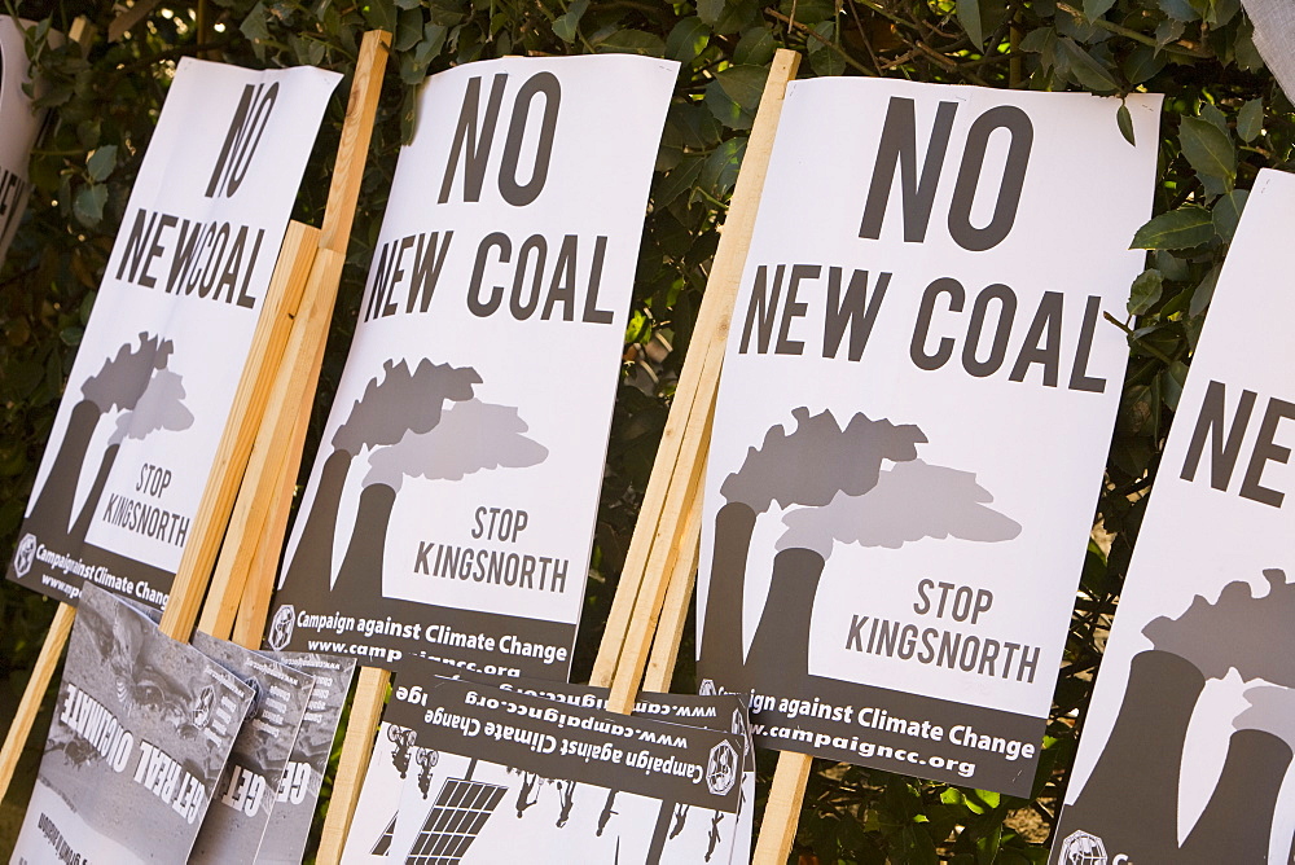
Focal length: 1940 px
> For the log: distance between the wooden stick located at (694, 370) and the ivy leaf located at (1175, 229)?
0.5m
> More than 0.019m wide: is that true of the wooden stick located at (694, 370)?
yes
